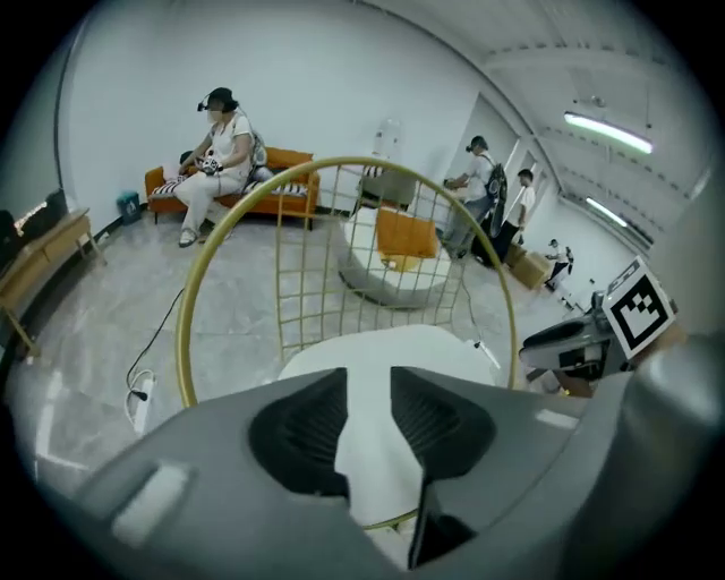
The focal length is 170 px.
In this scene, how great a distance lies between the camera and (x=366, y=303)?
1.124 metres

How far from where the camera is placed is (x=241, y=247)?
1.138 metres

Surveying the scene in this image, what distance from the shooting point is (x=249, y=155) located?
1094 mm

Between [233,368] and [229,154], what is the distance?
1.531 metres

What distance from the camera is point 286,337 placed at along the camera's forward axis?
0.747m

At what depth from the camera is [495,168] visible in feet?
5.050

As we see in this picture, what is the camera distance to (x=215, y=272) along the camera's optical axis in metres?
0.877

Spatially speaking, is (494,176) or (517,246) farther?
(517,246)

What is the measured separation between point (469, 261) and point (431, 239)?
5.340 ft

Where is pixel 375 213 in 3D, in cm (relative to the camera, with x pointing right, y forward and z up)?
(9.7, 136.9, 61.8)

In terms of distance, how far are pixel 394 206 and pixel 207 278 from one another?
1.554 meters

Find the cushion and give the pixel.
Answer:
(380,346)

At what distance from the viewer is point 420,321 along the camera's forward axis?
1097 mm

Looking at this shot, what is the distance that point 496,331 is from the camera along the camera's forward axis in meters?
1.268

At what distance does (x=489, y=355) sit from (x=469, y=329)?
0.250m

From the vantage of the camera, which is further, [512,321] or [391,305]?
[391,305]

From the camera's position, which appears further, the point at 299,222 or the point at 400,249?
the point at 299,222

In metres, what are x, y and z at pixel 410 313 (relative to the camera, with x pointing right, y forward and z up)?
(0.316, 1.126, -0.179)

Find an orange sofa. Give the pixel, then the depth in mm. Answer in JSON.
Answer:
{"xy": [295, 205], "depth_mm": 1415}
